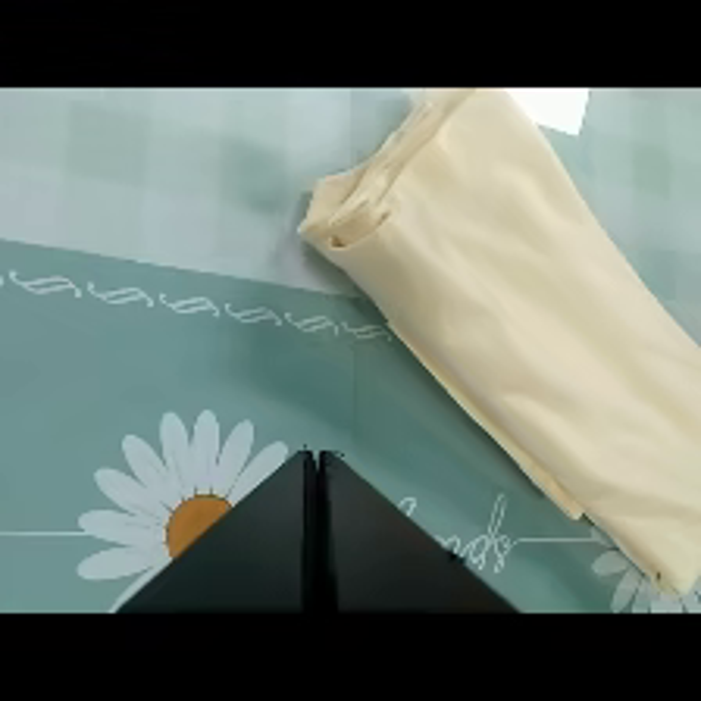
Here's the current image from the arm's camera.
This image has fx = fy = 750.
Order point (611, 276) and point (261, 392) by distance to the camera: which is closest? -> Going with point (261, 392).
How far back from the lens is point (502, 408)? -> 416mm.
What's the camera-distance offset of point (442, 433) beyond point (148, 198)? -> Around 60mm, I think.
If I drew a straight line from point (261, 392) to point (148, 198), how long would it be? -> They're about 112mm apart.
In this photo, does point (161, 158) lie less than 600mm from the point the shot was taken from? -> yes
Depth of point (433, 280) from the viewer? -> I'd estimate 390mm.
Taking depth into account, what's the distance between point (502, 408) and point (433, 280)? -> The distance is about 84mm.
